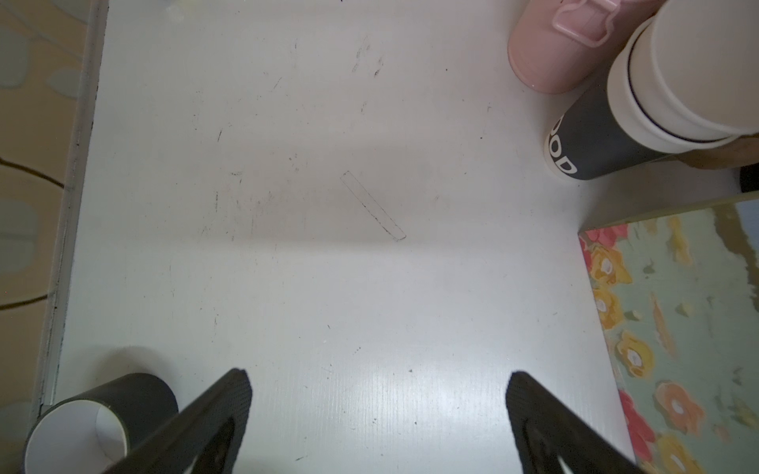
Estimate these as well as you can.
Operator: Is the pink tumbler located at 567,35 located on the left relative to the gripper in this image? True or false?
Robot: False
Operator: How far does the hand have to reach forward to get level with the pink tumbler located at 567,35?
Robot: About 0.208 meters along the axis.
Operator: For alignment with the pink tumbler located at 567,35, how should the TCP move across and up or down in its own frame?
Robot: The gripper should go 0.160 meters right and 0.130 meters up.
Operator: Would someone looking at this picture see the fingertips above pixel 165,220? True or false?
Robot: False.
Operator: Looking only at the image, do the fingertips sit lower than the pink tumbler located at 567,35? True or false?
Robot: True.
